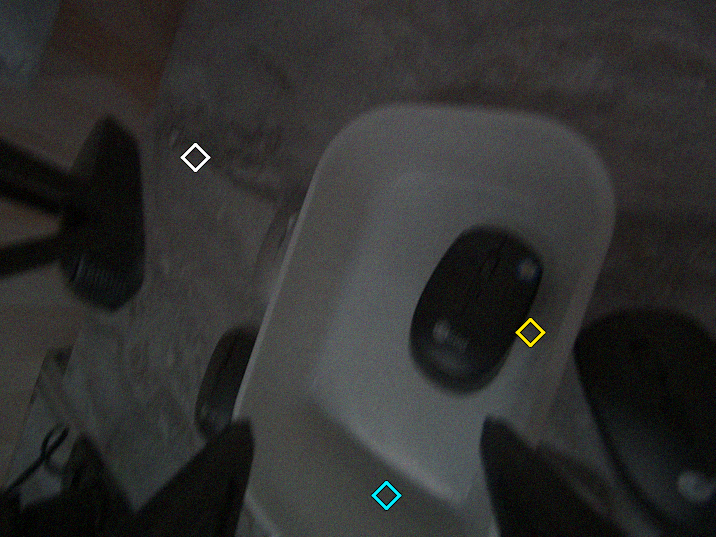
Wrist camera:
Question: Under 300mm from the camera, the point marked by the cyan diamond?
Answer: Yes

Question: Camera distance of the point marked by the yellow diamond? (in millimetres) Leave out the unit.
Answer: 179

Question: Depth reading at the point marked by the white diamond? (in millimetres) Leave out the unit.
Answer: 408

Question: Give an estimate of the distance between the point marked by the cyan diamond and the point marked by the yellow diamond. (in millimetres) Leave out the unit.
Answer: 133

